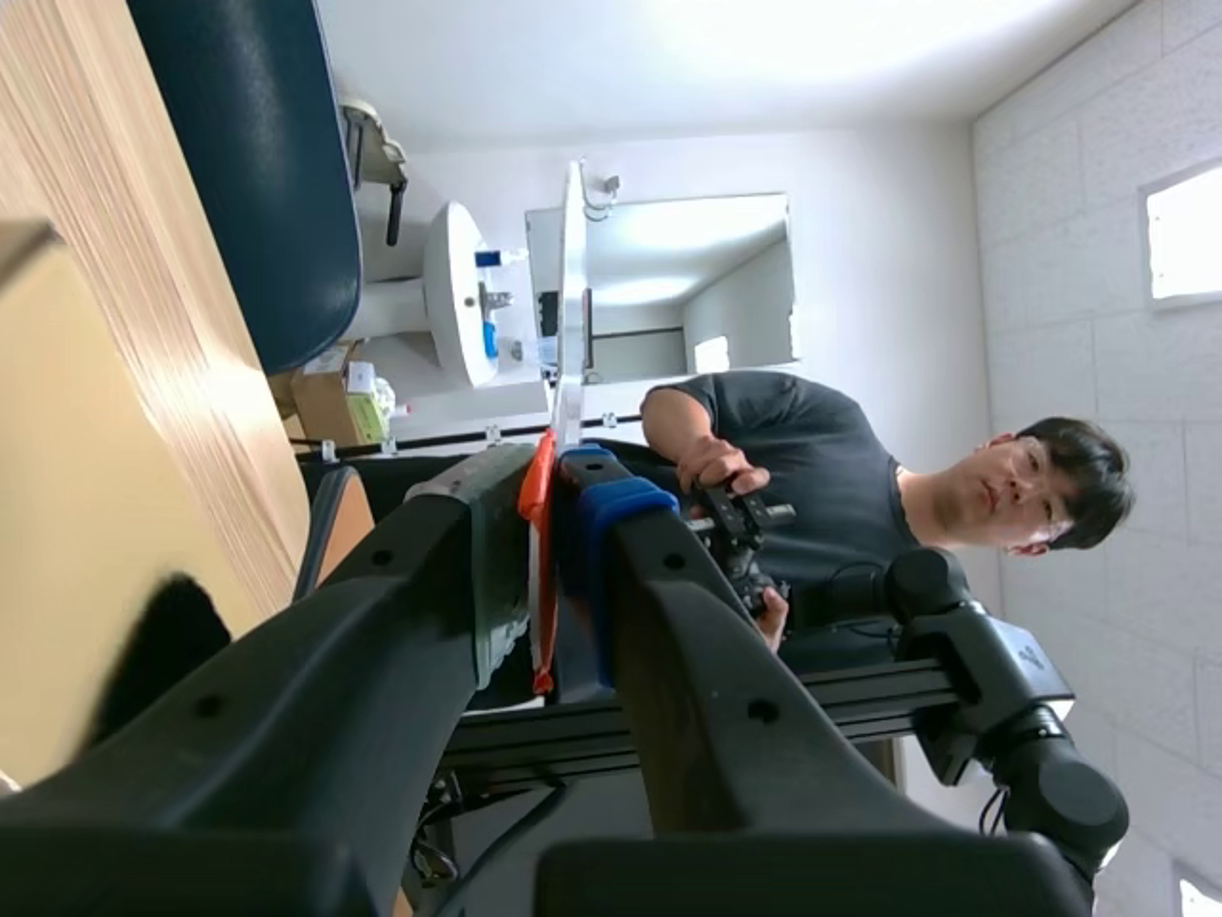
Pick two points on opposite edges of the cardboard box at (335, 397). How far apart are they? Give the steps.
Real size ≈ 20.1 cm
Edge pixels: (297, 406), (373, 389)
Apparent size = sqrt((373 - 297)^2 + (406 - 389)^2) = 78 px
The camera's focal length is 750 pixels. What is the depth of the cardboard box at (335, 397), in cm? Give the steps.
Distance = focal length * real size / apparent size = 750 * 20.1 / 78 = 193.3 cm
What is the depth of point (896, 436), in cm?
258.4
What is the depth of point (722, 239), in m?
2.749
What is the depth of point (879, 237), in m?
2.545
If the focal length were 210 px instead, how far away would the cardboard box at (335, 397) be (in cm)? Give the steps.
Distance = focal length * real size / apparent size = 210 * 20.1 / 78 = 54.1 cm
